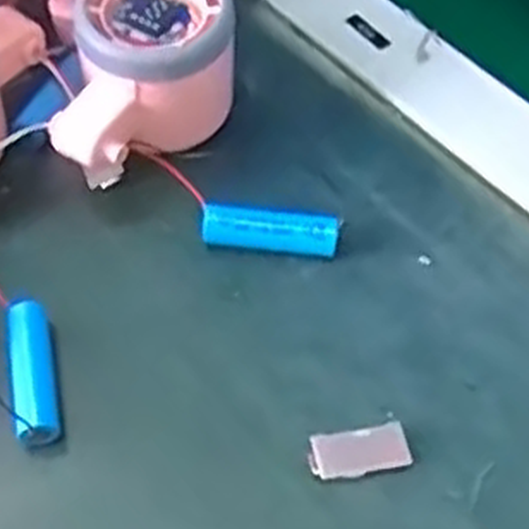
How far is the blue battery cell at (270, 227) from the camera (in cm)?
35.9
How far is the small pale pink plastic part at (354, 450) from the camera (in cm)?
31.9
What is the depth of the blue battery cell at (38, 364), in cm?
33.1
